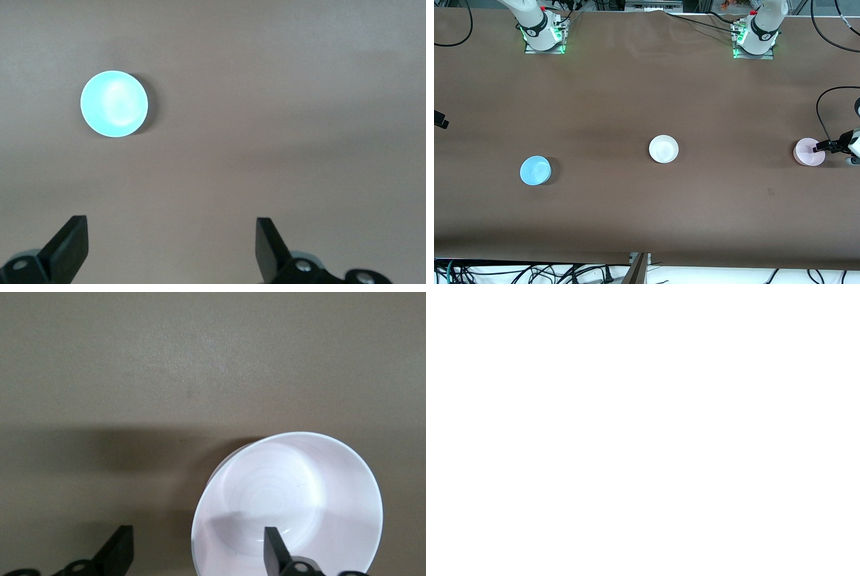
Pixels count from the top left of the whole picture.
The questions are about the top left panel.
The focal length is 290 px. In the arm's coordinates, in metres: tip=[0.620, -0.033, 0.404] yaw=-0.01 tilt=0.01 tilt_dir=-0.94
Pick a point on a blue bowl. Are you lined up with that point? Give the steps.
Blue bowl: pixel (114, 104)
Spot straight below the gripper: (185, 124)
Gap right in the picture ≈ -0.135 m
Gap up in the picture ≈ 0.041 m
Picture right, in the arm's axes = (cos(yaw), sin(yaw)) = (cos(-0.01), sin(-0.01)) = (1.000, -0.010)
Picture up, in the arm's axes = (-sin(yaw), cos(yaw)) = (0.010, 1.000)
Move = gap right × picture right + gap up × picture up = -0.135 × (1.000, -0.010) + 0.041 × (0.010, 1.000) = (-0.135, 0.042) m
New position = tip + move = (0.620, -0.033) + (-0.135, 0.042) = (0.485, 0.009) m
Distance to move = √((-0.135)² + 0.042²) = 0.141 m
Lined up (within 0.02 m)? 0.141 ≥ 0.02, so no
